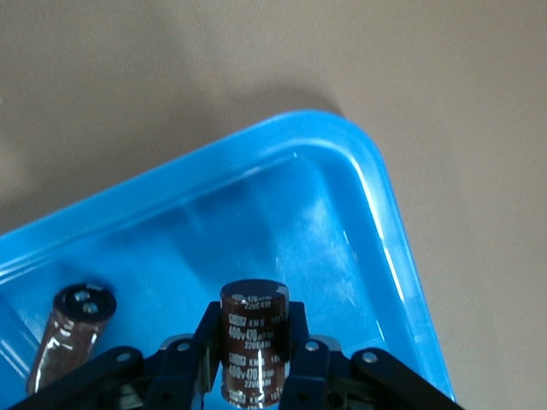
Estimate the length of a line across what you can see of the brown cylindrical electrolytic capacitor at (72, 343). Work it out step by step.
Actual size ≈ 2.5 cm
Edge pixels: (43, 334), (91, 349)
Size in the image = √((91 − 43)² + (349 − 334)²) = 50 px
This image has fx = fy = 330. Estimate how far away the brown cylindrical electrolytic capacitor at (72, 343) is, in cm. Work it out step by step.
Depth = focal length × actual size / size in the image = 330 × 2.5 / 50 = 16.5 cm
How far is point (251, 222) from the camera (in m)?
0.175
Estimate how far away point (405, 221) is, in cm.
18.3
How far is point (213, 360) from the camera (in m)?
0.136
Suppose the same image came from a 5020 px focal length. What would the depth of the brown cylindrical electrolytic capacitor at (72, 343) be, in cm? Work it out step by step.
Depth = focal length × actual size / size in the image = 5020 × 2.5 / 50 = 251.0 cm
